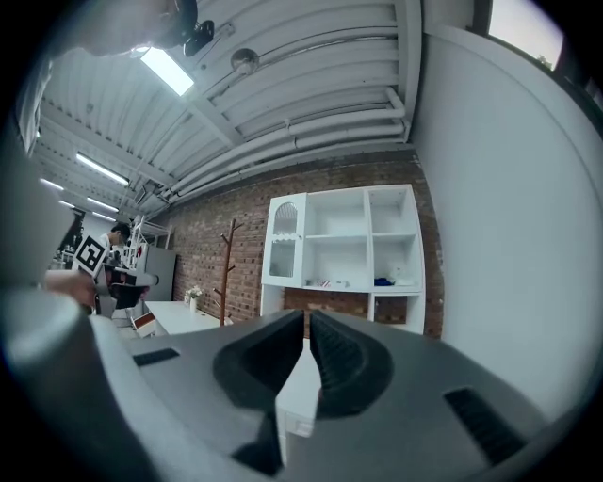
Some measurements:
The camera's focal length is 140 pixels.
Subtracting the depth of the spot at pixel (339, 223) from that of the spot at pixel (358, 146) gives 0.21 m.
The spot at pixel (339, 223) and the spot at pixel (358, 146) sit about 0.96 m from each other.
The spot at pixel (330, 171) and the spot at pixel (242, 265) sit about 1.34 m from each other.
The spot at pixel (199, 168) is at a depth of 1.55 m.
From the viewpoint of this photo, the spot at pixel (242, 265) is 1.44 m away.
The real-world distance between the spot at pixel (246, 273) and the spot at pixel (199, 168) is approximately 1.58 m.
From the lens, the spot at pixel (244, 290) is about 1.36 m away.
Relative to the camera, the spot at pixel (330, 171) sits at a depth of 1.35 m.
